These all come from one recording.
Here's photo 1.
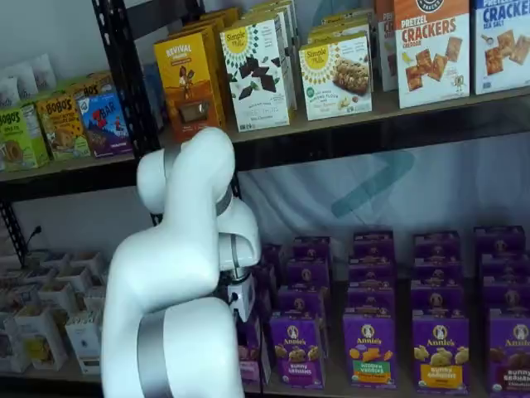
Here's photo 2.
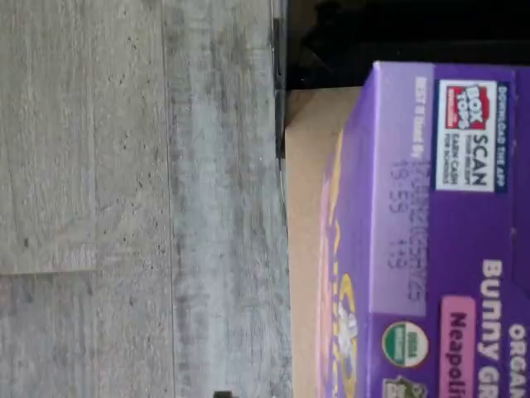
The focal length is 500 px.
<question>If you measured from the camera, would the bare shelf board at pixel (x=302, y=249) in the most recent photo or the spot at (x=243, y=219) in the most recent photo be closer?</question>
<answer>the bare shelf board at pixel (x=302, y=249) in the most recent photo</answer>
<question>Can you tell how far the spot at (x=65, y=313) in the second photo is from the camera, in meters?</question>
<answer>around 0.383 meters</answer>
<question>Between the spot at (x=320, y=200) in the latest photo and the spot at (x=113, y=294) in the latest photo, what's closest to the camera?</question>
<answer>the spot at (x=320, y=200) in the latest photo</answer>
